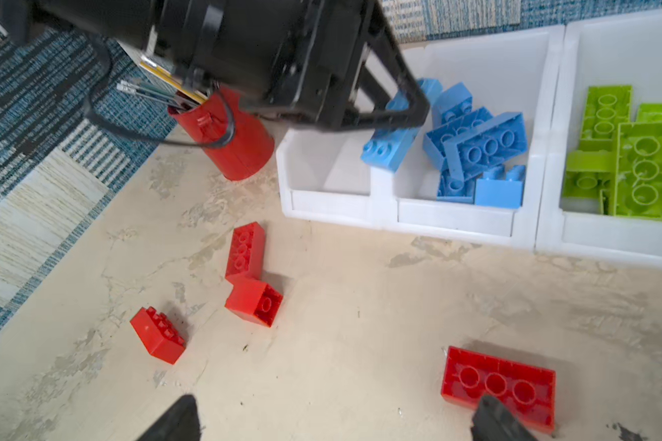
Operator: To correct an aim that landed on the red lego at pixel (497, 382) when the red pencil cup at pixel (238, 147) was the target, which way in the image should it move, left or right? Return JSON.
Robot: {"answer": "left"}
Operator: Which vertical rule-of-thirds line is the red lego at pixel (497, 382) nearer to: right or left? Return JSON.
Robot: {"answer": "right"}
